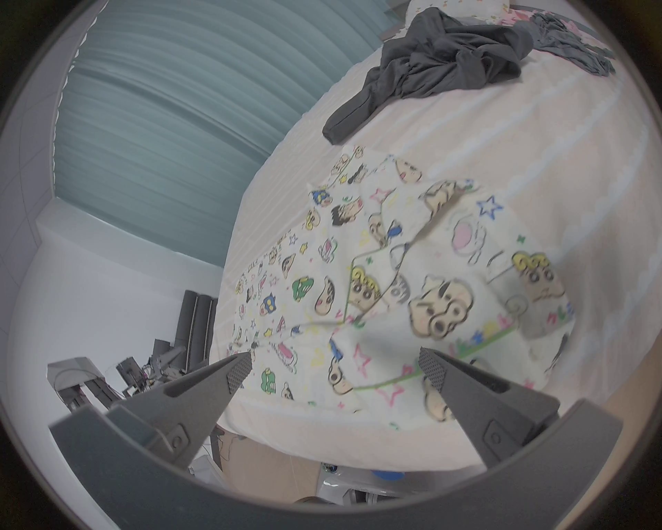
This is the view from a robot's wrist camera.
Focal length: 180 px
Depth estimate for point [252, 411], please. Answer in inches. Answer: 11.0 inches
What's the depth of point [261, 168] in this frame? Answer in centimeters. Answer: 114.2 centimeters
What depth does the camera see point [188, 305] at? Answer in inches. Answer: 66.2 inches
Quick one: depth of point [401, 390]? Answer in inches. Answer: 4.2 inches
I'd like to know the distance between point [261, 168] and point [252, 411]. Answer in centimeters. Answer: 135.5 centimeters
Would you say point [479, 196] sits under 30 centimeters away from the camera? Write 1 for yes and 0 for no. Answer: 1
